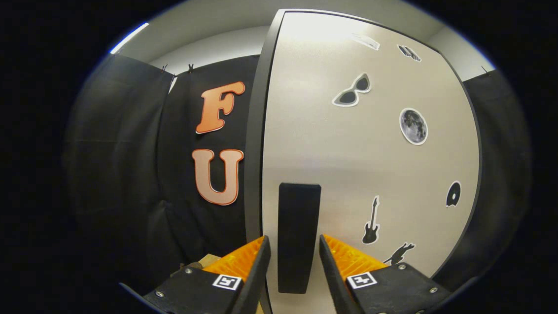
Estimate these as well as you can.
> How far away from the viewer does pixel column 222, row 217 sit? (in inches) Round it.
27 in
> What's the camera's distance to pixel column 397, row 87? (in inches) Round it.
5 in
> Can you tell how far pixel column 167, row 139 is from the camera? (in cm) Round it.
75 cm
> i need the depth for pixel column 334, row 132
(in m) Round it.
0.14 m
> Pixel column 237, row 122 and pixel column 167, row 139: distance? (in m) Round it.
0.45 m
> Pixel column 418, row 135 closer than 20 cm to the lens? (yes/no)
yes
